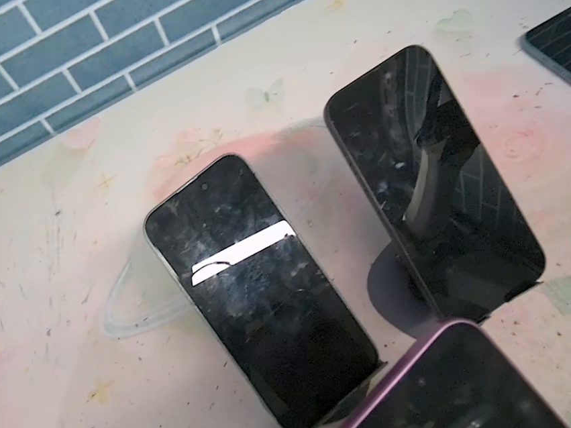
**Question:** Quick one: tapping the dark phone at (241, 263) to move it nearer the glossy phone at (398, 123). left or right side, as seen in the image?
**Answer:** left

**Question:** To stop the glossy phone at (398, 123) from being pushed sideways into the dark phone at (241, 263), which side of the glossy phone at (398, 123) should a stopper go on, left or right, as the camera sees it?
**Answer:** left

